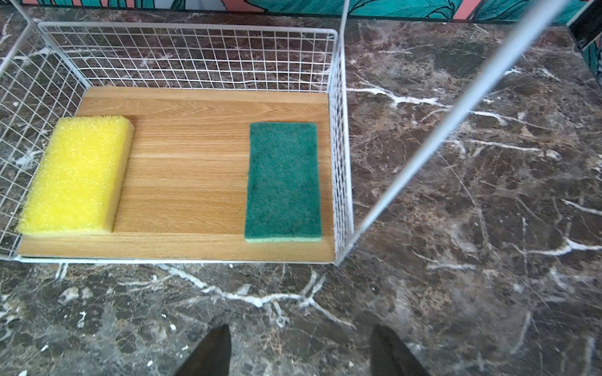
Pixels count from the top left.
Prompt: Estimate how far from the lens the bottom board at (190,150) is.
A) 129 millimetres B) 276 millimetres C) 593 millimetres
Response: B) 276 millimetres

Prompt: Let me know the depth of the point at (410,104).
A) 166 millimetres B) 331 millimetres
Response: B) 331 millimetres

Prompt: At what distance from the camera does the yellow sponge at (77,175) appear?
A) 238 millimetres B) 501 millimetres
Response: A) 238 millimetres

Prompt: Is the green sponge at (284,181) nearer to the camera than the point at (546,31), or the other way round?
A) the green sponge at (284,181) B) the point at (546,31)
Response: A) the green sponge at (284,181)

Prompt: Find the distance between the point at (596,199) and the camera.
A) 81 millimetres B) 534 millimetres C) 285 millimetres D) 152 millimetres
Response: C) 285 millimetres

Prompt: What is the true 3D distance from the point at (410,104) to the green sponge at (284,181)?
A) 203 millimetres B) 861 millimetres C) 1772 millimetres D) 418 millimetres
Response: A) 203 millimetres

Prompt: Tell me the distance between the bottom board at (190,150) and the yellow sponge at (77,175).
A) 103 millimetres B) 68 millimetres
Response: A) 103 millimetres

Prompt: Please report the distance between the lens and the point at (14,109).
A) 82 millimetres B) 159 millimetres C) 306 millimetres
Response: C) 306 millimetres

